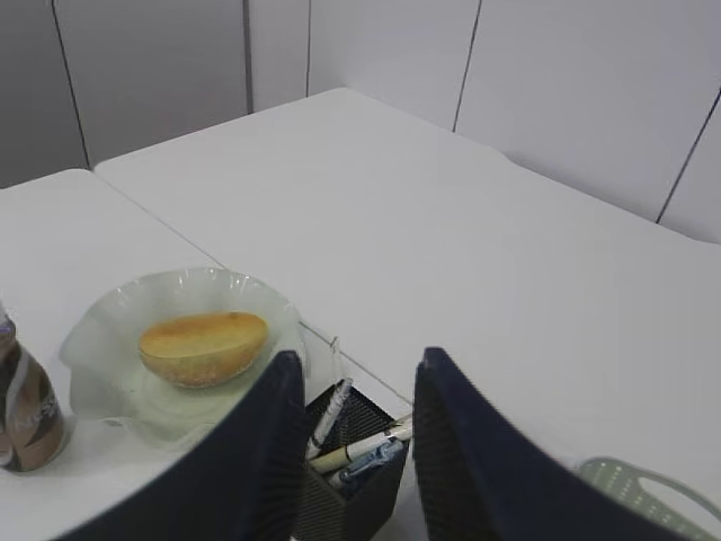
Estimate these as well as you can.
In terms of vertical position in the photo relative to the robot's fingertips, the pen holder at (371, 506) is further down.
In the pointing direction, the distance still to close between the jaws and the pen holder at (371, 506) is 7.6 in.
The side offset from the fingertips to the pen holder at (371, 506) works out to 0.5 in to the right.
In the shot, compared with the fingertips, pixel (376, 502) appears lower.
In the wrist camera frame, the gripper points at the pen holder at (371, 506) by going down.
